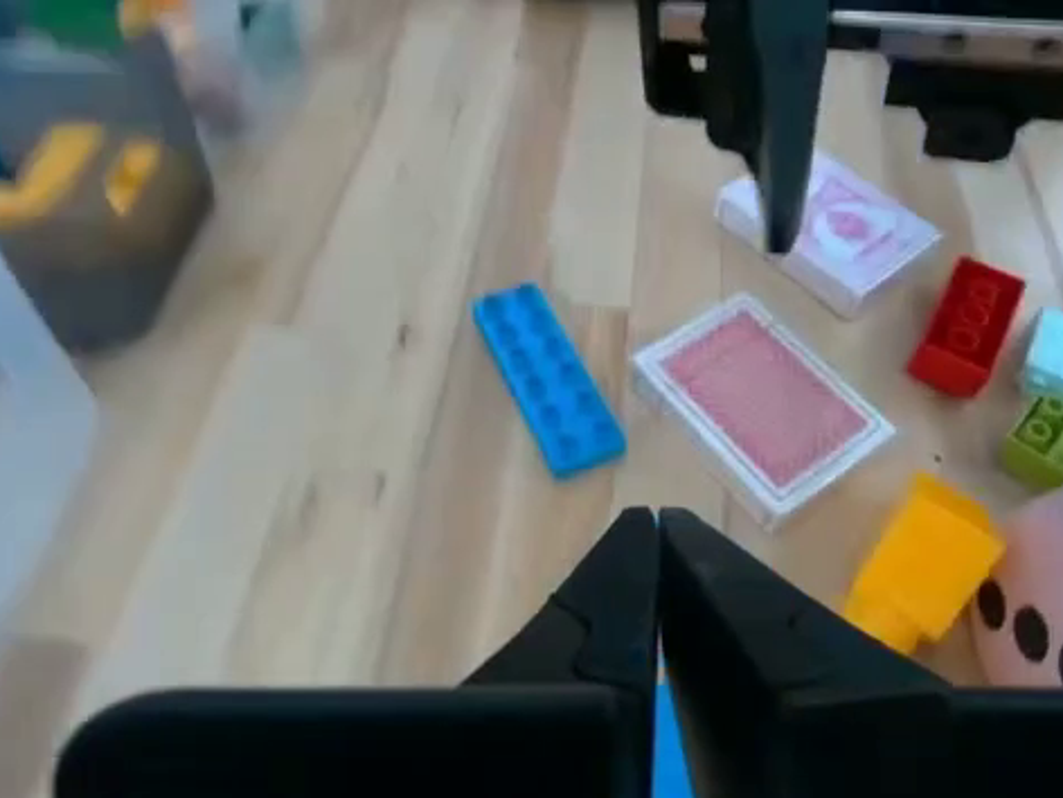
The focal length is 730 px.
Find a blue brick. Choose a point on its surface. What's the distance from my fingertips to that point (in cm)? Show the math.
Where the fingertips would meet: at (664, 540), depth ~ 11.0 cm
Blue brick: at (570, 418), depth ~ 30.0 cm
Forward = object depth - fingertip depth = 30.0 - 11.0 = 19.0 cm
Right of the fingertips ~ -2.1 cm
Down from the fingertips ~ -1.7 cm
Distance = sqrt(forward**2 + right**2 + down**2) = sqrt(19.0**2 + (-2.1)**2 + (-1.7)**2) = 19.2 cm
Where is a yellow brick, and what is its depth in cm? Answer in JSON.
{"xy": [940, 548], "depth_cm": 23.9}
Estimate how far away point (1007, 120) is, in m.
0.190
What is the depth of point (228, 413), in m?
0.309
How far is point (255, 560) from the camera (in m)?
0.274
